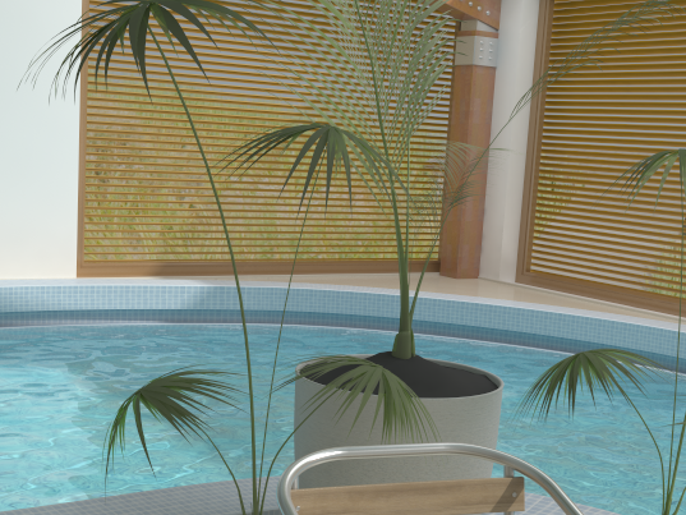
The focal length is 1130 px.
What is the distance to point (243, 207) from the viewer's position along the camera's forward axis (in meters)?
17.5

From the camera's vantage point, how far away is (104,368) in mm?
7643

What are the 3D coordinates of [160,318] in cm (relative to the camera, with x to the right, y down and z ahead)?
(-155, 52, 960)

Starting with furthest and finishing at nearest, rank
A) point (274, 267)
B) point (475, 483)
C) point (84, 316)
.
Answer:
point (274, 267)
point (84, 316)
point (475, 483)

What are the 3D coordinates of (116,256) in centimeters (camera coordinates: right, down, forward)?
(-354, -1, 1785)

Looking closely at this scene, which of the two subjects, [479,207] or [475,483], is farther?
[479,207]

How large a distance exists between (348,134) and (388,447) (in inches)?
27.5

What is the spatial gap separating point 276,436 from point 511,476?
3.85 m

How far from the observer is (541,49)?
1158cm

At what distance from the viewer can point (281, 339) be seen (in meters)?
9.17

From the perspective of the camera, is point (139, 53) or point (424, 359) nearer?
point (139, 53)

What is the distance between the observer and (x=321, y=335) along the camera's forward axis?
946 centimetres

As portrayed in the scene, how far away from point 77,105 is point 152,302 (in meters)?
1.83

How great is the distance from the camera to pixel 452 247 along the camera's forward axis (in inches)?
470

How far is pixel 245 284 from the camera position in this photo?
983 centimetres

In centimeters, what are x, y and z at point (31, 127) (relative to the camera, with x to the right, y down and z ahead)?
(-261, -108, 962)

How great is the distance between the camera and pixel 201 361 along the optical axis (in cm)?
810

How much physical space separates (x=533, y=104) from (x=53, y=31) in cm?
482

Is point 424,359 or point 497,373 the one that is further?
point 497,373

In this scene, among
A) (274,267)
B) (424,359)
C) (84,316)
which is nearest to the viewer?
(424,359)

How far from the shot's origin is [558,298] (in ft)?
35.5

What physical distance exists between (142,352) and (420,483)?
618 cm

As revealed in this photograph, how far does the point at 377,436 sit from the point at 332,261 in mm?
8395
